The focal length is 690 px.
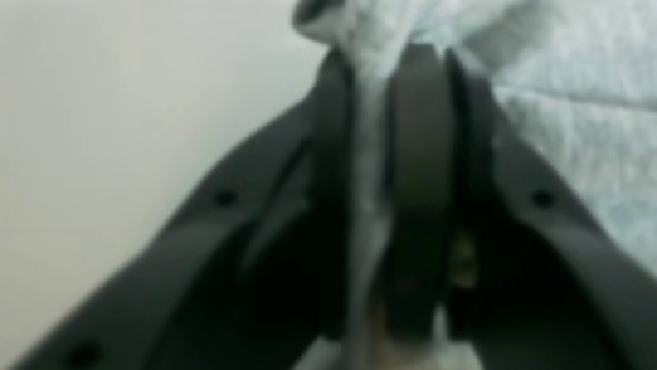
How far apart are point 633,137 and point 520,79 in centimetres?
2.5

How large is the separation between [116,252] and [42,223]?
0.054 feet

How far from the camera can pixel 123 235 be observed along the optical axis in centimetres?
14.7

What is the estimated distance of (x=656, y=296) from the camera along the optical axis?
0.067 meters

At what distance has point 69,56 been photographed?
146 mm

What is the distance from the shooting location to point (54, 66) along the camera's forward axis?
0.479ft

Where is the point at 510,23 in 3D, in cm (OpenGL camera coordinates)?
(3.6, 3.2, -13.0)

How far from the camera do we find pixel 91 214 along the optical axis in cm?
14.8

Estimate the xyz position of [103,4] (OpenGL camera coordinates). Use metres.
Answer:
(-0.046, 0.038, -0.145)

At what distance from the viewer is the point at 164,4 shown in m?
0.144

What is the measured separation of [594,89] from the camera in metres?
0.128

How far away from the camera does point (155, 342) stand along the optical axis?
0.065 metres

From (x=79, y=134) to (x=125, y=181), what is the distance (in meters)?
0.014

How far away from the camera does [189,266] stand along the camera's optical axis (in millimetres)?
75

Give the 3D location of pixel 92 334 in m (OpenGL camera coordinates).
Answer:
(-0.021, -0.014, -0.067)
